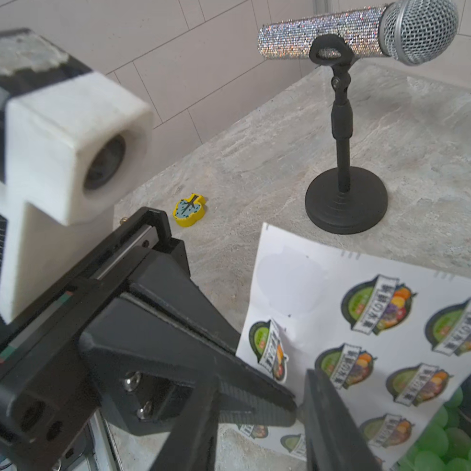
Give me the side offset to the sticker sheet @ (311, 285), measured from the fingertips.
=> Right by 1.5 cm.
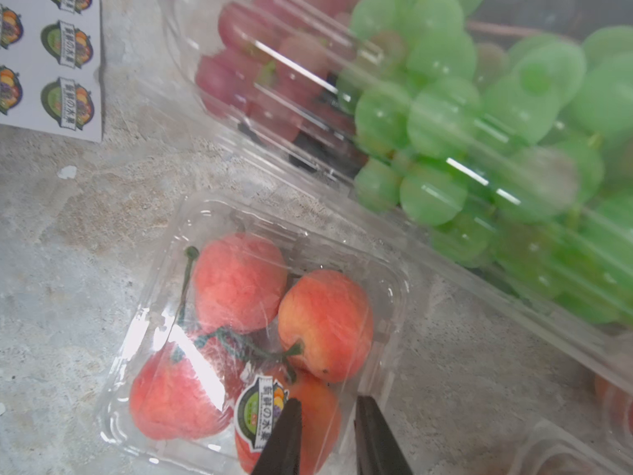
Give me the side offset to the round sticker @ (261, 406), measured from the fingertips.
Options: right by 2.7 cm | left by 2.7 cm
=> left by 2.7 cm
